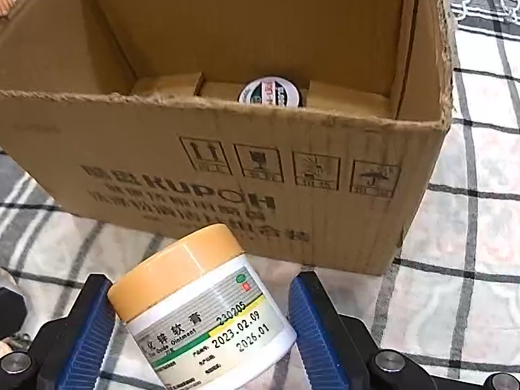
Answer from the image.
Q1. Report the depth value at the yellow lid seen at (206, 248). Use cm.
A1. About 10.1 centimetres.

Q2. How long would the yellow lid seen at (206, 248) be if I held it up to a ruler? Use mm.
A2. Maybe 36 millimetres.

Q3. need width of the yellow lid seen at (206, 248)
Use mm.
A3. About 10 millimetres, judging by the image.

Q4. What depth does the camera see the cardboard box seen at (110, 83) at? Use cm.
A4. The depth is 33.1 centimetres.

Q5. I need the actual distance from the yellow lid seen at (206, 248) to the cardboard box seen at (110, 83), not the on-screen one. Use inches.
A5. It's about 10.2 inches.

